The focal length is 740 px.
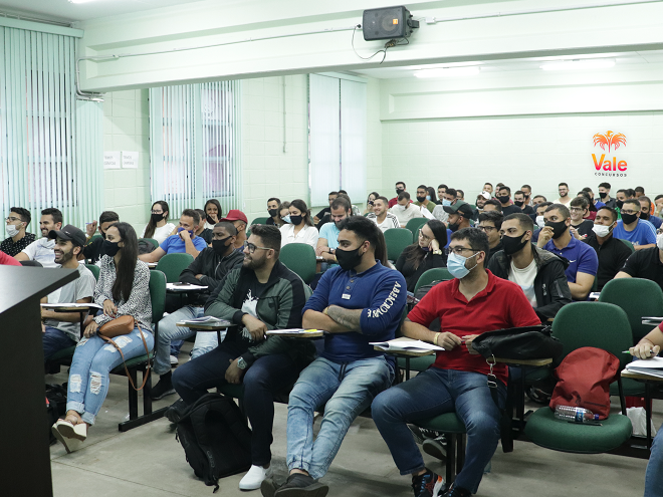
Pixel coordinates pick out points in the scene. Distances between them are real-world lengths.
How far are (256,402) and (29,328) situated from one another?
2.24 metres

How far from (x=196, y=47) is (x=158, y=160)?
238 centimetres

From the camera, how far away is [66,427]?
13.8 feet

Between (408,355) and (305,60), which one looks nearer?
(408,355)

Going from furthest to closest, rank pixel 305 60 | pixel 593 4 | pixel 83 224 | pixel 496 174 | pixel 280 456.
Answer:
pixel 496 174
pixel 83 224
pixel 305 60
pixel 593 4
pixel 280 456

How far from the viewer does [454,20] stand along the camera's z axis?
23.2ft

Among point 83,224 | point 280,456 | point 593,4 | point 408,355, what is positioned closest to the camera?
point 408,355

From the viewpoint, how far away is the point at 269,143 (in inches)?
507

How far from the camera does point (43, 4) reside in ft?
26.9

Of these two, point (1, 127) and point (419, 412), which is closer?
point (419, 412)

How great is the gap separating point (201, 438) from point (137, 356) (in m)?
1.00

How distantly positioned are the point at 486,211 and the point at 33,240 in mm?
4542

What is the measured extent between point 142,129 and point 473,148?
838 cm

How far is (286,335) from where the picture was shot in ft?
11.8

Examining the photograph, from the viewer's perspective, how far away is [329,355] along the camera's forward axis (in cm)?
397

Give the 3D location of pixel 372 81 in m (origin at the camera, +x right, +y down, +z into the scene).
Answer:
(0.89, -3.69, 16.32)

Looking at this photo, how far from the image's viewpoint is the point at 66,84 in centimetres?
903

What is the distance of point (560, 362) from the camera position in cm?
377

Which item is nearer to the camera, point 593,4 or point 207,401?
point 207,401

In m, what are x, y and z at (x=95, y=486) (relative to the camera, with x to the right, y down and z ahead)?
(-1.23, 1.24, 3.79)

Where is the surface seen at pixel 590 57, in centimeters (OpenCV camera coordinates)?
(468, -346, 1354)

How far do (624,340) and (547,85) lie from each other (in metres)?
12.4

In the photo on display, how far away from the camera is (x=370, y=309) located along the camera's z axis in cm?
385
